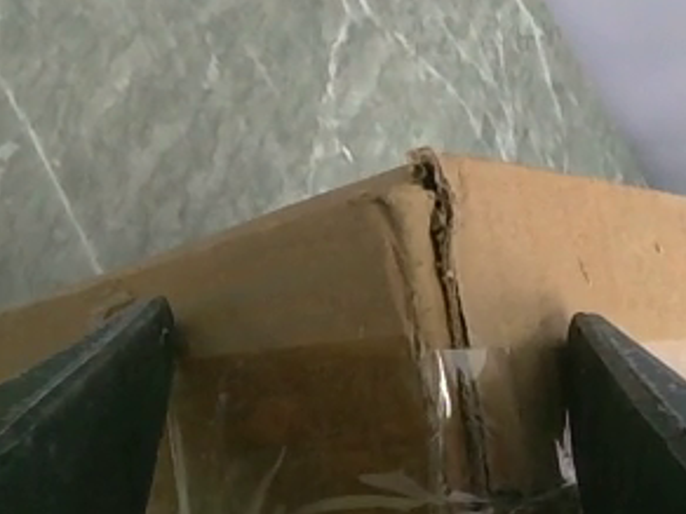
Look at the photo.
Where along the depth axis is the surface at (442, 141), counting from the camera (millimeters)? Around 513 mm.
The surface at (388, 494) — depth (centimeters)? Around 12.2 cm.
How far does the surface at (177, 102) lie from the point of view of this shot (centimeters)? Around 38.0 cm.
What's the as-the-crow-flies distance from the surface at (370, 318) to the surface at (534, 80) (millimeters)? Around 511 mm.
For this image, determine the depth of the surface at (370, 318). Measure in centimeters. Around 12.4 cm.
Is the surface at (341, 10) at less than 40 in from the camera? Yep.
